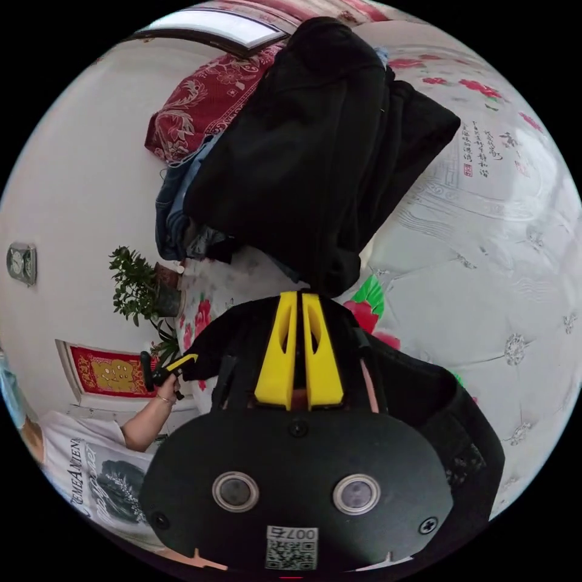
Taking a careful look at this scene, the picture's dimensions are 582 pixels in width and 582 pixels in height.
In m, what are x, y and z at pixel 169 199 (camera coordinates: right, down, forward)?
(-0.314, -0.252, 0.329)

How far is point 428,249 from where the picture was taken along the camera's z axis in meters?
0.20

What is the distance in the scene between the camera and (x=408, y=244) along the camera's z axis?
8.51 inches

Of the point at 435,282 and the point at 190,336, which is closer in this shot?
the point at 435,282

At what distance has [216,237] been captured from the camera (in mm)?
435

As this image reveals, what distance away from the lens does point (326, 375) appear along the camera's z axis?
66 mm

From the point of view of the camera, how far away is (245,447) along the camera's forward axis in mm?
38

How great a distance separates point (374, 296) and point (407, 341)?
0.08m

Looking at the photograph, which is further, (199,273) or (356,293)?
(199,273)

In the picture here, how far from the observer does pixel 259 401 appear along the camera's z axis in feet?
0.19

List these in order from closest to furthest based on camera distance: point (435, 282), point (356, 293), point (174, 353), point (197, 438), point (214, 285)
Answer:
point (197, 438)
point (435, 282)
point (356, 293)
point (214, 285)
point (174, 353)

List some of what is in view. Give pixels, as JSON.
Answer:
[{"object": "plant", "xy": [139, 285]}]

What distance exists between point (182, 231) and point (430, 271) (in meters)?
0.57

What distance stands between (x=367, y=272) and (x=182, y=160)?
0.47 metres

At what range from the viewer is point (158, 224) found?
381 mm

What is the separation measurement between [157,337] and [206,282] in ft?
3.48

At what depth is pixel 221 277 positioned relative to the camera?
0.63 m

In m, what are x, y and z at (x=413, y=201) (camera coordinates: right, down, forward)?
(0.203, -0.158, 0.212)
